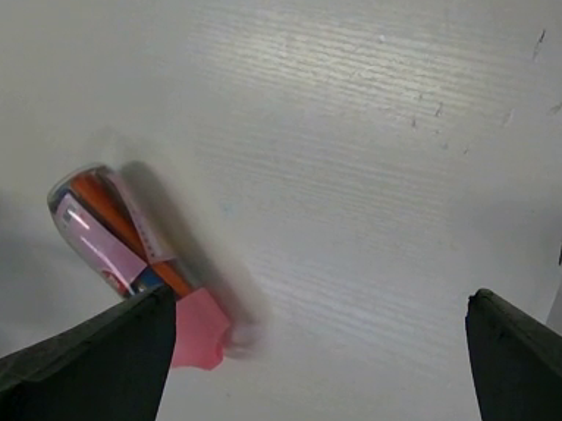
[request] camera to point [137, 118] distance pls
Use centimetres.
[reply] 35.1
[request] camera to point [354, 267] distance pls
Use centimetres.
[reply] 29.9
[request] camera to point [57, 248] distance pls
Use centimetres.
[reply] 40.8
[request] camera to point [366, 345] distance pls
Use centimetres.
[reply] 30.5
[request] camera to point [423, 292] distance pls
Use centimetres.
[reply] 28.3
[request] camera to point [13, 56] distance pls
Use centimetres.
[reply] 39.1
